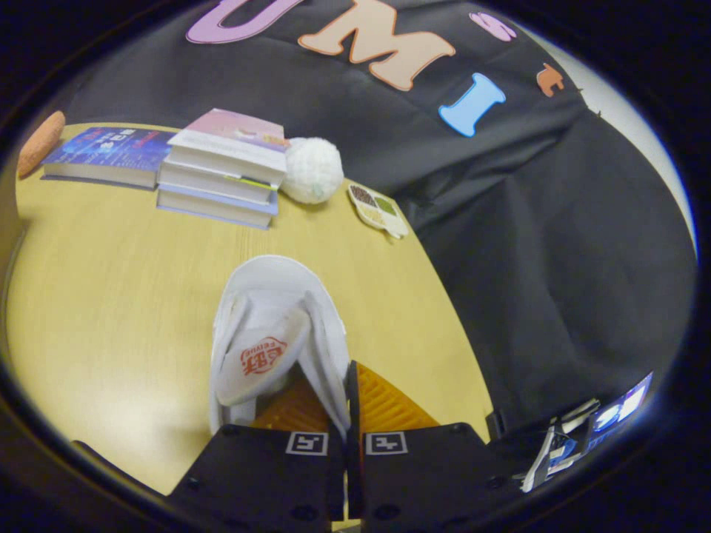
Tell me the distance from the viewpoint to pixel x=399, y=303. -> 15.9 inches.
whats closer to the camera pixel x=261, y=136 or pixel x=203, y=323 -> Pixel x=203, y=323.
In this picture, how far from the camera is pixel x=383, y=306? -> 14.6 inches.
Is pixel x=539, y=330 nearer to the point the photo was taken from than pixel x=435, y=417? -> No.
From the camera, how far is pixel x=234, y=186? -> 10.6 inches.
